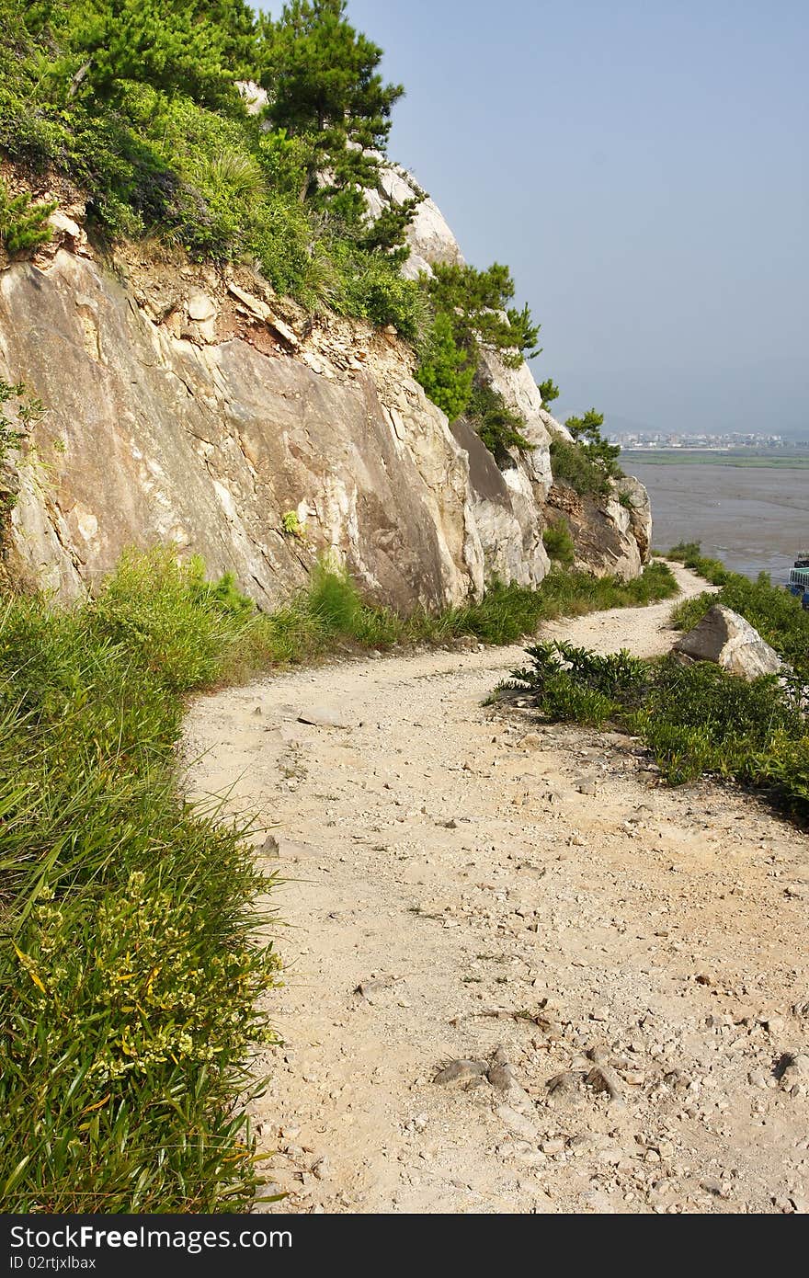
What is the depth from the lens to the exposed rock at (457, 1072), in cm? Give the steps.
Opposite edges: (434, 1076), (489, 1071)
Actual size across the line of sight ~ 21.4 cm
Apparent size = sqrt((489 - 434)**2 + (1076 - 1071)**2) = 55 px
Focal length ~ 890 px
Distance = focal length * actual size / apparent size = 890 * 21.4 / 55 = 346.3 cm
